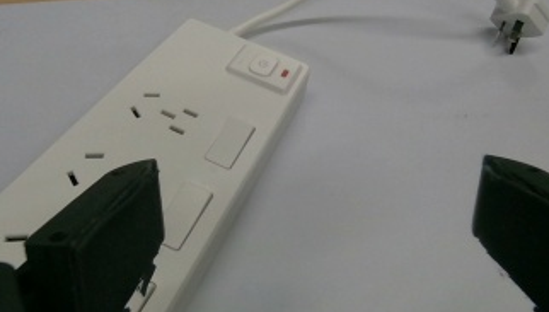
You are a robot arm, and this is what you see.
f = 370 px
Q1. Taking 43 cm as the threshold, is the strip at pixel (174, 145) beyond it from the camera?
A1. no

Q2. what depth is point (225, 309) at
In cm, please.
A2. Maybe 16.3 cm.

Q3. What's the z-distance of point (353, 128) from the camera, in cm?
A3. The depth is 23.5 cm.

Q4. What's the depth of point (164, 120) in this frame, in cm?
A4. 18.6 cm from the camera.

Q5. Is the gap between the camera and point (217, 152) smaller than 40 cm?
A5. yes

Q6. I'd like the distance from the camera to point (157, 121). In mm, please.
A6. 185 mm from the camera.

